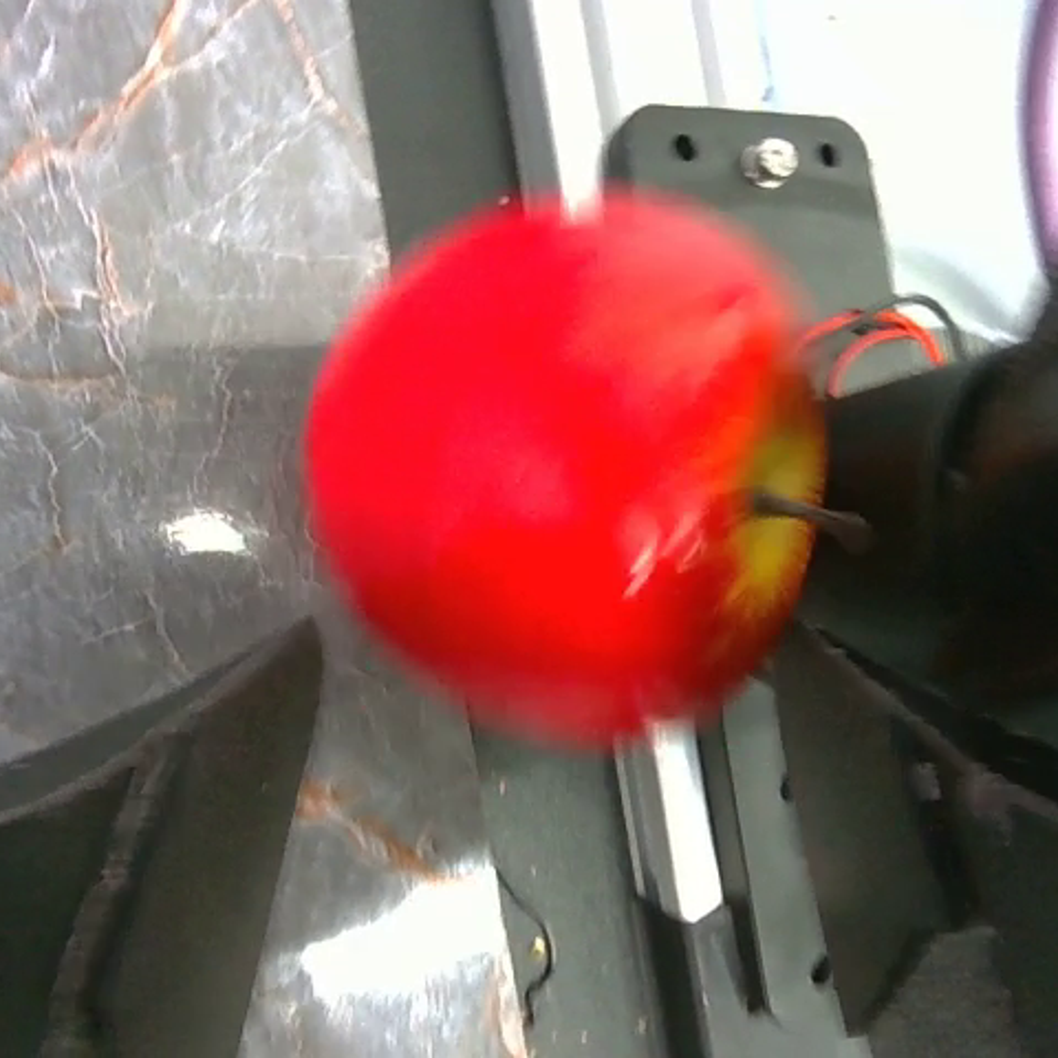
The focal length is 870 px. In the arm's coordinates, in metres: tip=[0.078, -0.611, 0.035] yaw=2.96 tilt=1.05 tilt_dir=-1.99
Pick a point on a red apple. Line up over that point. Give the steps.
Red apple: pixel (549, 417)
Spot straight below the gripper: (503, 640)
Gap right in the picture ≈ -0.017 m, after correcting for the viewing angle (in raw pixels, the point is right of the landing spot)
Gap up in the picture ≈ 0.026 m
Picture right, in the arm's axes = (cos(yaw), sin(yaw)) = (cos(2.96), sin(2.96)) = (-0.984, 0.181)
Picture up, in the arm's axes = (-sin(yaw), cos(yaw)) = (-0.181, -0.984)
Move = gap right × picture right + gap up × picture up = -0.017 × (-0.984, 0.181) + 0.026 × (-0.181, -0.984) = (0.012, -0.029) m
New position = tip + move = (0.078, -0.611) + (0.012, -0.029) = (0.090, -0.640) m
Length of the move = √(0.012² + (-0.029)²) = 0.031 m
Lined up to begin with (within 0.02 m)? 0.031 ≥ 0.02, so no
